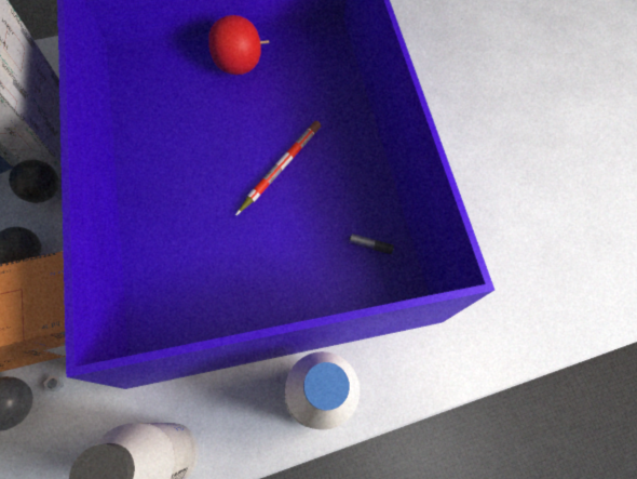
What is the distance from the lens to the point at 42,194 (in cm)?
44.0

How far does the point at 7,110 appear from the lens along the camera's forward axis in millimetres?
397

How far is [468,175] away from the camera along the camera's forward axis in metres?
0.512

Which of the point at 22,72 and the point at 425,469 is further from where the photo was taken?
the point at 425,469

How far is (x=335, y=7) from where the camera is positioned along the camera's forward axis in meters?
0.563

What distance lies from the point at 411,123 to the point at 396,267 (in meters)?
0.140

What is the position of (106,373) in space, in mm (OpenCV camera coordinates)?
(-145, 92, 312)

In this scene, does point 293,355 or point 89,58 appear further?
point 89,58

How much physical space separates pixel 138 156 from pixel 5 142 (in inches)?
4.71

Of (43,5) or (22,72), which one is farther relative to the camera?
(43,5)

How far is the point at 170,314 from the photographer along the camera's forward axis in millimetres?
430

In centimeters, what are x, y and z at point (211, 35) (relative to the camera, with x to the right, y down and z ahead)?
(-11.6, -22.0, 49.4)

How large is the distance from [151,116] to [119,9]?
120 mm

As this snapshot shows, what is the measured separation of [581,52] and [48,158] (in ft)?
2.114

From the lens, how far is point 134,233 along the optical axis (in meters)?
0.457

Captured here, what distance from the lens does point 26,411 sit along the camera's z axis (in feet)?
1.225

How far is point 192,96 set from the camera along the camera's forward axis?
52.2cm
